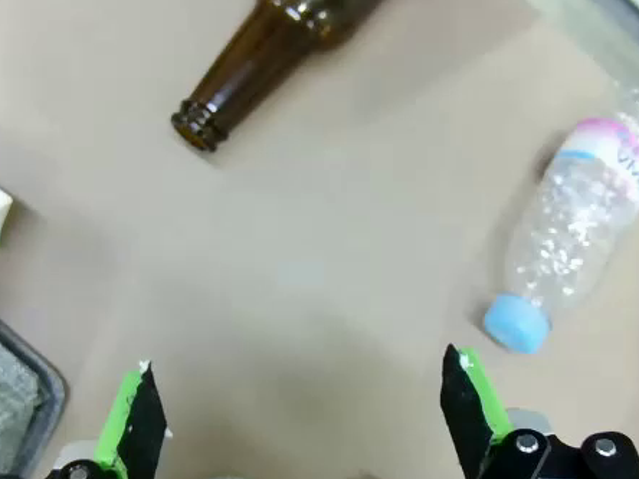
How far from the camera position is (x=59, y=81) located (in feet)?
0.677

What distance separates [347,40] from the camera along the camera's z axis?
21.9 centimetres

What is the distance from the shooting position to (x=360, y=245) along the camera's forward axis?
0.204 meters

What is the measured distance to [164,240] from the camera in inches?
7.82

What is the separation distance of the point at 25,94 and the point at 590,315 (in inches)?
10.62

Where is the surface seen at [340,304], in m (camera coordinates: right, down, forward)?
(0.008, 0.025, 0.199)

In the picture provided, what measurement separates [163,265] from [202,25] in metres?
0.106

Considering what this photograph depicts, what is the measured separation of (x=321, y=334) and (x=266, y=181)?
0.207ft

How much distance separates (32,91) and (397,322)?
18.8cm

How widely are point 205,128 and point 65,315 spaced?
0.310ft

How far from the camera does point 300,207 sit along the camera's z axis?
204 mm

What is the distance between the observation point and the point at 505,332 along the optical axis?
0.643 feet

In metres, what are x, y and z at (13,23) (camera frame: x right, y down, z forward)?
(-0.146, -0.107, 0.210)

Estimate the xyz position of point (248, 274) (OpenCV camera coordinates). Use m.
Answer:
(-0.027, 0.013, 0.198)

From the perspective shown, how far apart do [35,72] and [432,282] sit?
0.647 ft

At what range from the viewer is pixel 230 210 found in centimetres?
20.2

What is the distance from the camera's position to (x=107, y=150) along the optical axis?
0.203 m

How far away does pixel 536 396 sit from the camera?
0.201 meters
